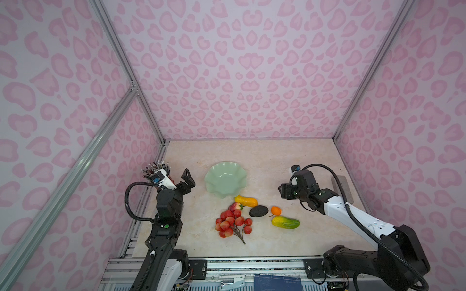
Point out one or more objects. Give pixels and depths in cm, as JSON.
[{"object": "aluminium diagonal frame bar", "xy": [130, 94], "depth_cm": 89.3}]
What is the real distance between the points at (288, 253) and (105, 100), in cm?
102.4
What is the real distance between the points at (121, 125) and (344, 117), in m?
1.25
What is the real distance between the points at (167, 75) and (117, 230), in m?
0.79
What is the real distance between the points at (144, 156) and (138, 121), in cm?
21.0
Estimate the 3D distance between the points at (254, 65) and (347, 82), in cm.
51.0
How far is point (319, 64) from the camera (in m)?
0.91
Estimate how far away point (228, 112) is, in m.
1.11
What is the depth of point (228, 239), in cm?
82.2
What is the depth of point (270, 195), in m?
0.95
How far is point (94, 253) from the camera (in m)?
0.70
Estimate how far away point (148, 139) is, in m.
1.12
